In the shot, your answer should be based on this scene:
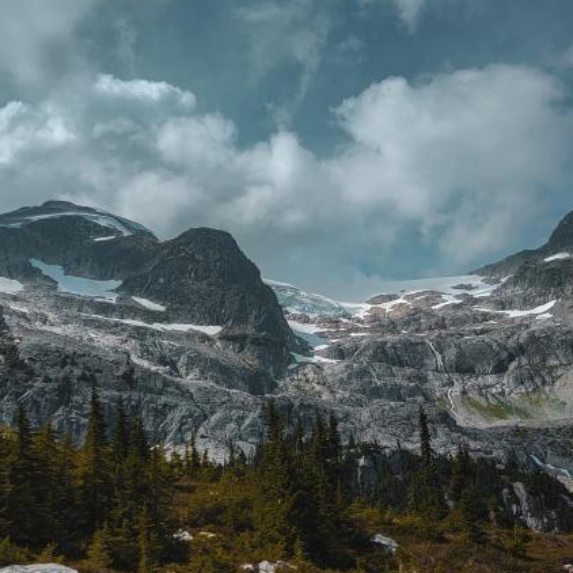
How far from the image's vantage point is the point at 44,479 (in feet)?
97.9

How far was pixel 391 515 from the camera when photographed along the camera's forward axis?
54.5 m

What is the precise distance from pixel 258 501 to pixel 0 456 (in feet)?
59.7

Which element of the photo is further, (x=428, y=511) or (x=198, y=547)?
(x=428, y=511)

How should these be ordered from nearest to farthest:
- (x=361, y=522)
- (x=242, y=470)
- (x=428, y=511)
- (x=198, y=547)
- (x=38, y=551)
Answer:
(x=38, y=551)
(x=198, y=547)
(x=361, y=522)
(x=428, y=511)
(x=242, y=470)

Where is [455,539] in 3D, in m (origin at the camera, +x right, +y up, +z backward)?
(14.09, -21.38, -43.53)

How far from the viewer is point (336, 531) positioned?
35.9 m

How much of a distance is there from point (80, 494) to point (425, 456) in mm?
58053

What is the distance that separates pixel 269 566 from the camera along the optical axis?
27.7 metres

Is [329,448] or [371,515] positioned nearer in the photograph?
[371,515]

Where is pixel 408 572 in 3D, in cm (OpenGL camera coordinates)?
(713, -1695, -3046)

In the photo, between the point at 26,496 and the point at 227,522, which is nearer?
the point at 26,496

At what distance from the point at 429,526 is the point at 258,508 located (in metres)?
16.2

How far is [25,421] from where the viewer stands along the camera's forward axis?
36.5m

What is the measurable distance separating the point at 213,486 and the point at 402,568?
1119 inches

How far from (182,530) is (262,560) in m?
7.12

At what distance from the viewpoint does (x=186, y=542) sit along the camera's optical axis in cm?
3051

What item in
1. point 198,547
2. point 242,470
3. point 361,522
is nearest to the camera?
point 198,547

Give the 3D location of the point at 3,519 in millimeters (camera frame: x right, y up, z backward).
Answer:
(-13808, -11518, -25509)

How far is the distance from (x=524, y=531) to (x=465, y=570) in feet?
80.5

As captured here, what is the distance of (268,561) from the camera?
1149 inches

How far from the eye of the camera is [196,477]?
6886 cm

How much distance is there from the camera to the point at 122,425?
64561 mm
